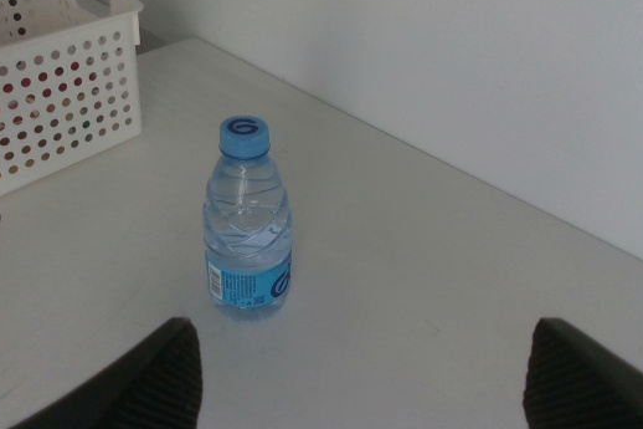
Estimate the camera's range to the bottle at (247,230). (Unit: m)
0.368
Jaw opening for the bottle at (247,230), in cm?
5.9
